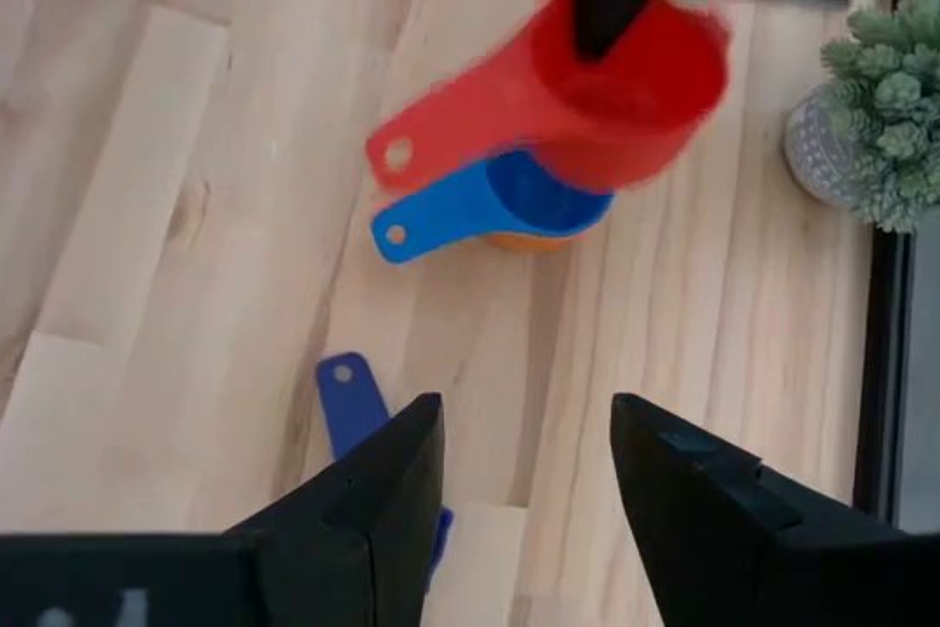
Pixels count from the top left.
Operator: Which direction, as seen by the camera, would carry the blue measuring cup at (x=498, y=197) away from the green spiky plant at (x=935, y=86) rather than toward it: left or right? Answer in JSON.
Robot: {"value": "left"}
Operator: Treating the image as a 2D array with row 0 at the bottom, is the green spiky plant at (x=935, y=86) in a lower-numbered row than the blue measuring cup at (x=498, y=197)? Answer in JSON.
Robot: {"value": "no"}
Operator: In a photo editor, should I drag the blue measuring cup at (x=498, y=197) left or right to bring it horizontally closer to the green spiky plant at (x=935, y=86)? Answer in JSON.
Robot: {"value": "right"}
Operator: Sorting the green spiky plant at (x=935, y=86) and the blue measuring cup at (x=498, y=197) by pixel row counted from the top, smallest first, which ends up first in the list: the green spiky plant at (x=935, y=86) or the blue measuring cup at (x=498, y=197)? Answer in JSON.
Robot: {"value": "the green spiky plant"}
